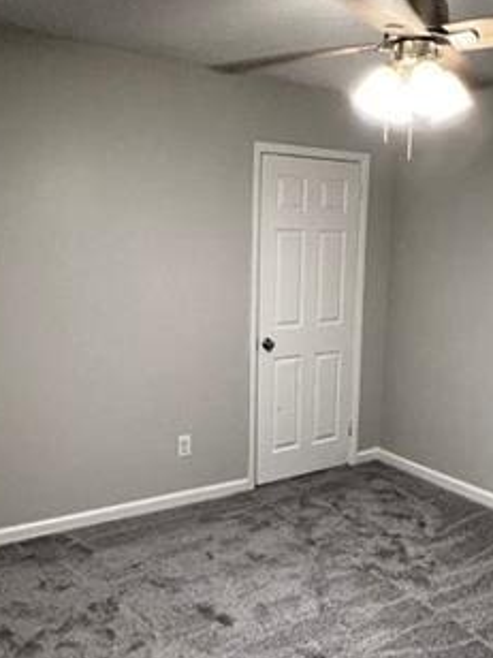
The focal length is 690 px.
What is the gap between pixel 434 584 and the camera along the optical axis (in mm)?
3042

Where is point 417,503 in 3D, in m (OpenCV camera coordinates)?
(0.99, 1.00, 3.94)

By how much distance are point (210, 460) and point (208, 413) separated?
281 millimetres

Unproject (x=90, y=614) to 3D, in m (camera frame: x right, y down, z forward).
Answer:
(-0.62, 1.15, 2.81)

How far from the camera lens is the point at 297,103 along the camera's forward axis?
157 inches

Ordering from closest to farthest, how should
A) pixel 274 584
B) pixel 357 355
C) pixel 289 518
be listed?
pixel 274 584, pixel 289 518, pixel 357 355

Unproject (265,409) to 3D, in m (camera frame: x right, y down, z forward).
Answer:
(0.13, 0.48, 4.16)

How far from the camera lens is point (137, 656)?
2.53m

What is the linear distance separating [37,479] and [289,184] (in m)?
2.12

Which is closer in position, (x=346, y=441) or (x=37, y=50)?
(x=37, y=50)

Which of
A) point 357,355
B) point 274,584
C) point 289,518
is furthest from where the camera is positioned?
point 357,355

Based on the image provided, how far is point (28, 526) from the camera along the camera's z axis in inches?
137

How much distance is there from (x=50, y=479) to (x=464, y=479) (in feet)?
7.72

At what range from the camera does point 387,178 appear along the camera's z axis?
4.45m

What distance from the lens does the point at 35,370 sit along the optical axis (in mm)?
3416

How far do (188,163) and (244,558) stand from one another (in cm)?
203

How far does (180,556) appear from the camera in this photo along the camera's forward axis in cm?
331

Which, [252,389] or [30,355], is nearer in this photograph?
[30,355]

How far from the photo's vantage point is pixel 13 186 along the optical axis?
324cm

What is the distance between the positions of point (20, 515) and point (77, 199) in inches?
61.9

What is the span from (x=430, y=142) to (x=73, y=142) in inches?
84.3

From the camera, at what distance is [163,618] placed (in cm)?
278

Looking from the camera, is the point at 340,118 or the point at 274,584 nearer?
the point at 274,584
